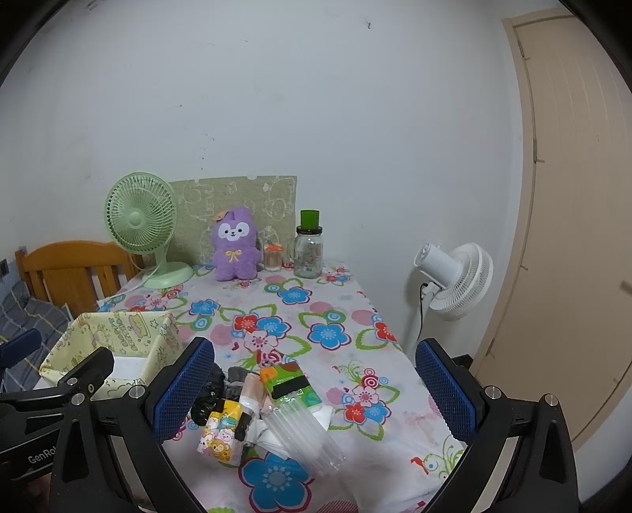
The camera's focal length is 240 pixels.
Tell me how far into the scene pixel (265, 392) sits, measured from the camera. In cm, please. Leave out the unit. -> 28.6
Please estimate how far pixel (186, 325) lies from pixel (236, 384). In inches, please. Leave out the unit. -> 9.2
